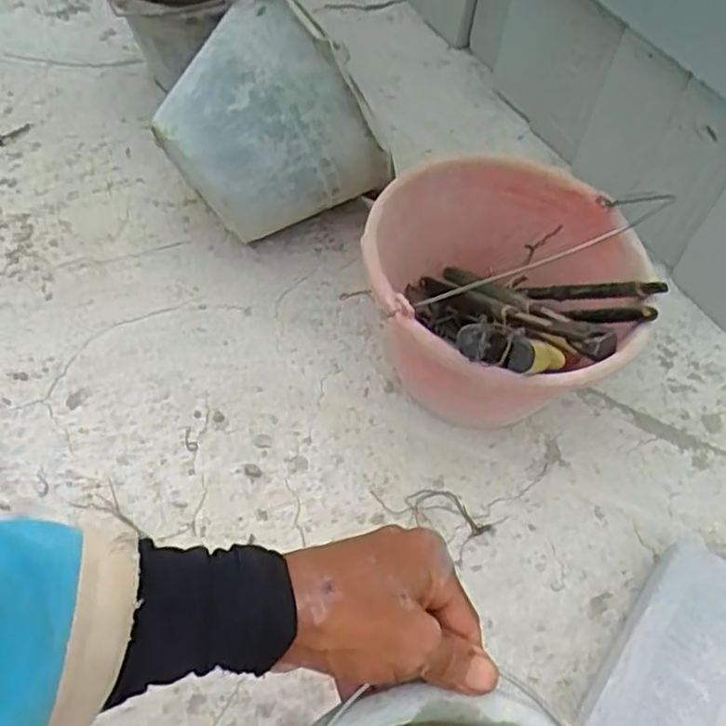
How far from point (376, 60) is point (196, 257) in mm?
503

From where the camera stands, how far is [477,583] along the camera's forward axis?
0.585m

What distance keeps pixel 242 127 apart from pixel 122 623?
1.706 ft

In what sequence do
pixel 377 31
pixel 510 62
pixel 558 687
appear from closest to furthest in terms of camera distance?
pixel 558 687 < pixel 510 62 < pixel 377 31

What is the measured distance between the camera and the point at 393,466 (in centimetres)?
63.9

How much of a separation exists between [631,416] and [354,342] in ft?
0.943

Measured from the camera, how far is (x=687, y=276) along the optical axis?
778mm

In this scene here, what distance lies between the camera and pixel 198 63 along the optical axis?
0.737m

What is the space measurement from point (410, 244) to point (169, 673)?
18.28 inches

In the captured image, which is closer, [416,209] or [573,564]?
[573,564]

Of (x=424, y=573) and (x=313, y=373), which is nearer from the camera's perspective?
(x=424, y=573)

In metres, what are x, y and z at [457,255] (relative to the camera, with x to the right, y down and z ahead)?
(0.100, -0.113, 0.737)

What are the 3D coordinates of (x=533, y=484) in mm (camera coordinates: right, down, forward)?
(157, 111, 640)

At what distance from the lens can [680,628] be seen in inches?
20.61

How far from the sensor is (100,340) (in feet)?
2.291

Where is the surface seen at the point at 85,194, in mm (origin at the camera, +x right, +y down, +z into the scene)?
(-329, -199, 826)

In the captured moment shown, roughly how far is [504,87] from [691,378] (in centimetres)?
55.4

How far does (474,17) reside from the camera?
3.532 feet

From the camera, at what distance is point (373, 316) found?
2.447ft

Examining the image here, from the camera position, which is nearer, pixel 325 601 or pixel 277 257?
pixel 325 601

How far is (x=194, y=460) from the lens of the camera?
630 mm

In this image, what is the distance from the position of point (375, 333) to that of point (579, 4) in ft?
1.609

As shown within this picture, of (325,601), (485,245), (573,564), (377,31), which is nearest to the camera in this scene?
(325,601)
